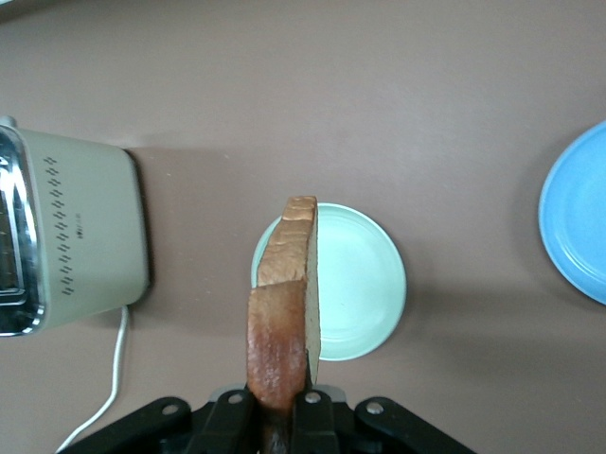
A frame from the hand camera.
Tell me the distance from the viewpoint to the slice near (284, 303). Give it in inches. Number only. 4.7
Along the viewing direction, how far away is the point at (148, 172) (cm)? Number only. 56.7
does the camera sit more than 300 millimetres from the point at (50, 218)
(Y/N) Y.
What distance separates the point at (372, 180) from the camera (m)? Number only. 0.450
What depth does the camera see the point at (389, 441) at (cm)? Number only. 9.6
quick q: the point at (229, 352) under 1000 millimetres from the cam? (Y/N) Y.
